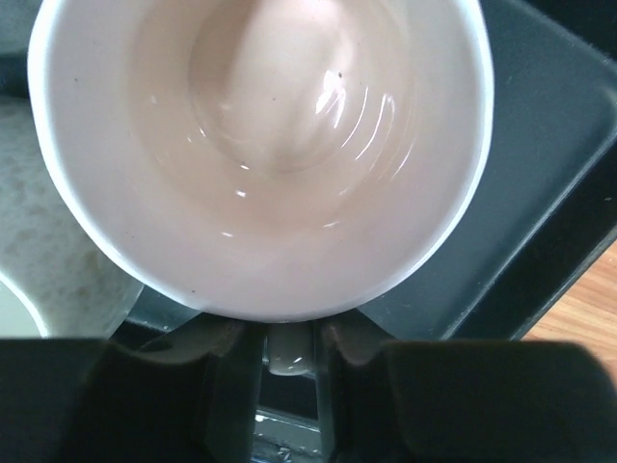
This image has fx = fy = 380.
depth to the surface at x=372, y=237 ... 106 mm
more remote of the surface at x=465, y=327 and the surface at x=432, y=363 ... The surface at x=465, y=327
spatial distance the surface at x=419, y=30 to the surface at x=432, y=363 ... 91 mm
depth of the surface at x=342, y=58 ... 132 mm
